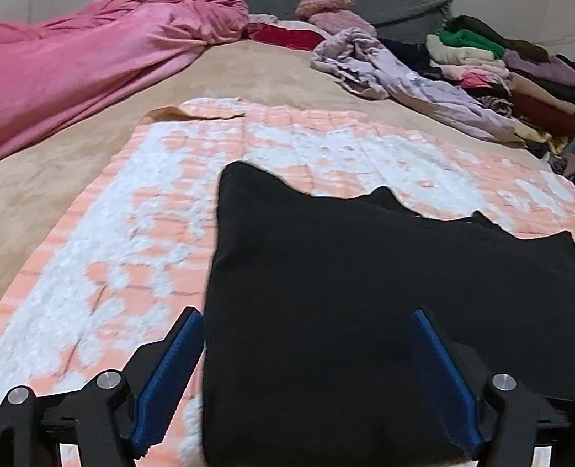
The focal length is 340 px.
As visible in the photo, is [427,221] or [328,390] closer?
[328,390]

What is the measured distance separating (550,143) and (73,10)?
3133mm

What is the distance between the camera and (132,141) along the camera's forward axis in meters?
0.396

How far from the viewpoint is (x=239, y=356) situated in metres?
0.166

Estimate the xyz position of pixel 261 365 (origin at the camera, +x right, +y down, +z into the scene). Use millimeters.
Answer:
(-14, 67, 164)

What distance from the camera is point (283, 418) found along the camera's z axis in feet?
0.471

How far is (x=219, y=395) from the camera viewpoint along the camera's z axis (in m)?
0.147

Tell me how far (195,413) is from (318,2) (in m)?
1.800

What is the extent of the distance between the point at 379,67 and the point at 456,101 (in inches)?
9.70

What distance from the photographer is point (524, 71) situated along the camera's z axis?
135.6cm

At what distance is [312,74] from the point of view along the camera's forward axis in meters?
0.938

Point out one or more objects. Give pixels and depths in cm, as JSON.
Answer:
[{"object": "black garment", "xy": [388, 318], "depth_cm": 20.1}, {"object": "peach blanket", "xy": [128, 263], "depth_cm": 23.3}]

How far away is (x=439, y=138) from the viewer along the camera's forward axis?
26.17 inches

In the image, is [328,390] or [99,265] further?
[99,265]

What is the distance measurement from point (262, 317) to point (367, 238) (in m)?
0.114

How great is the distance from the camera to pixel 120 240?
0.250 m

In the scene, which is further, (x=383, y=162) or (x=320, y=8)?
(x=320, y=8)

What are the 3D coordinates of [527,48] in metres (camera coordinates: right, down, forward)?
(1.379, -1.081, 1.388)
